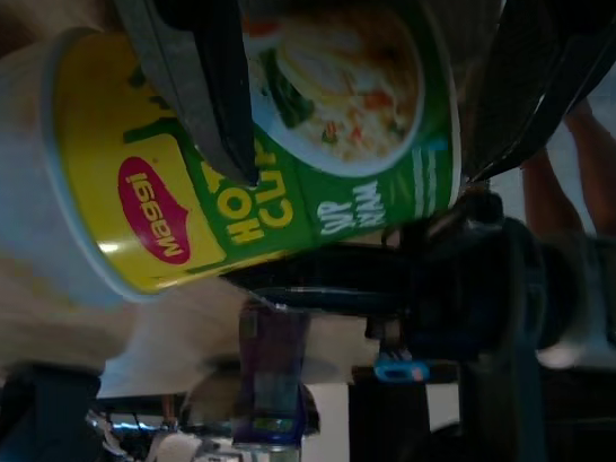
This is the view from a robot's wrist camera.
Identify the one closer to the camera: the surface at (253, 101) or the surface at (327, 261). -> surface at (253, 101)
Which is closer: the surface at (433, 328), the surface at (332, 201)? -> surface at (332, 201)
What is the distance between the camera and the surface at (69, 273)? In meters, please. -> 0.121
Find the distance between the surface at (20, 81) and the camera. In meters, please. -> 0.102
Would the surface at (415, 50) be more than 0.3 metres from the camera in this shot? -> no
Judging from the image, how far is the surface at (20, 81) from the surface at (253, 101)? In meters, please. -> 0.052
